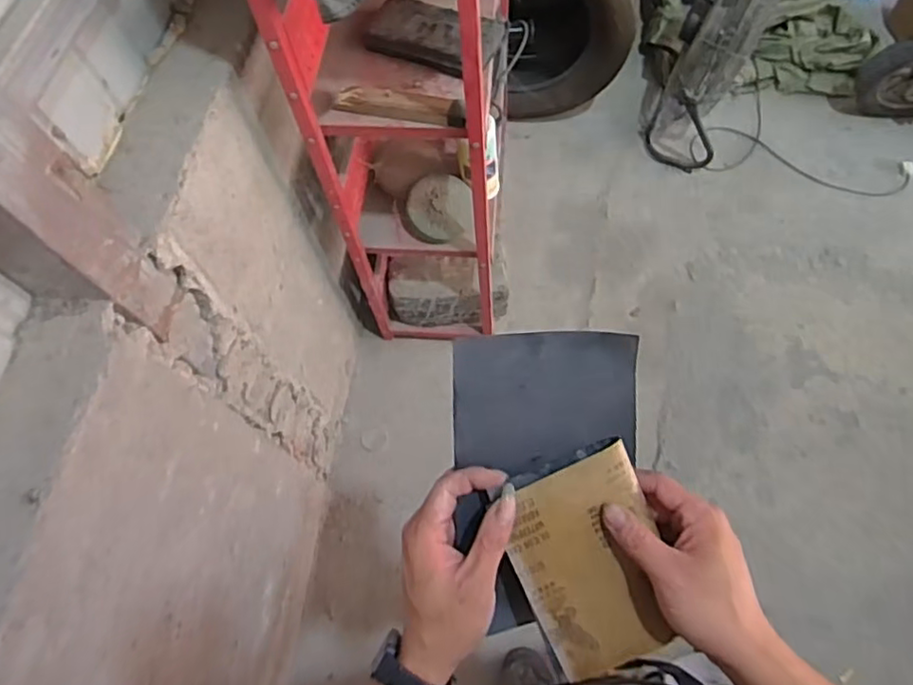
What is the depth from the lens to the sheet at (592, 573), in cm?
45.1
